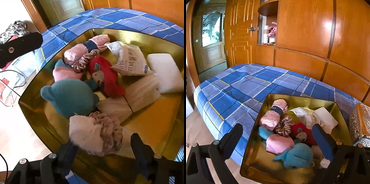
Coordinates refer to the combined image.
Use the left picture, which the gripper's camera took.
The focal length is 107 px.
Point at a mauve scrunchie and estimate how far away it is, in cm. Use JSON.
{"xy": [110, 133], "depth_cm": 11.3}
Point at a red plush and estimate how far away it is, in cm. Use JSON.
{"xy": [105, 75], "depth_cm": 16.8}
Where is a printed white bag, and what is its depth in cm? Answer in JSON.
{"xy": [129, 59], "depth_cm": 17.0}
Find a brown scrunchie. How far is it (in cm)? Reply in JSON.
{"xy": [86, 59], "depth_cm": 19.1}
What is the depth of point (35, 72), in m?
1.234
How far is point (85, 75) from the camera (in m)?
0.201
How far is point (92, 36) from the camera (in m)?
0.265
